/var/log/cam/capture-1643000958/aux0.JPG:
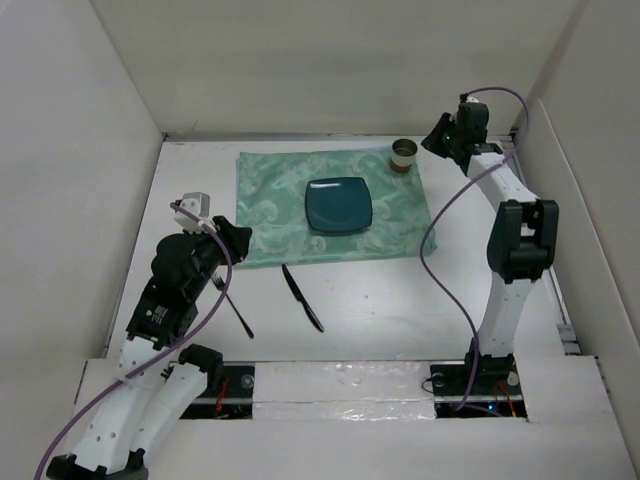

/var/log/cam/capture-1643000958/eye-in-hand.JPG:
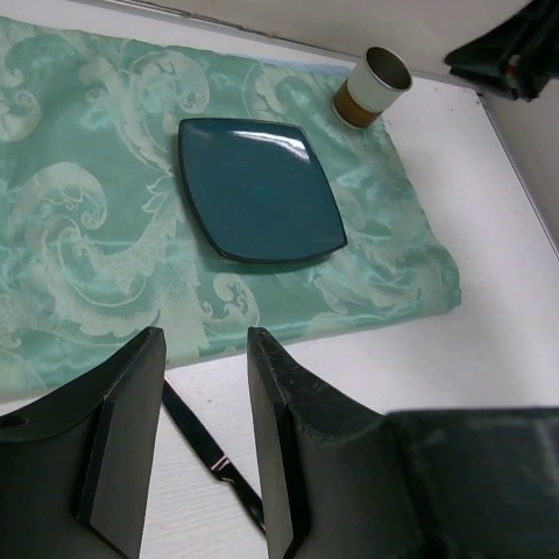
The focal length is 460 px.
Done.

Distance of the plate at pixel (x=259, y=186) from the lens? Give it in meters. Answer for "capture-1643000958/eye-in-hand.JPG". 0.503 m
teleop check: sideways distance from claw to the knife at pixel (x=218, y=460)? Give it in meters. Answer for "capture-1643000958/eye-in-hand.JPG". Right by 0.004 m
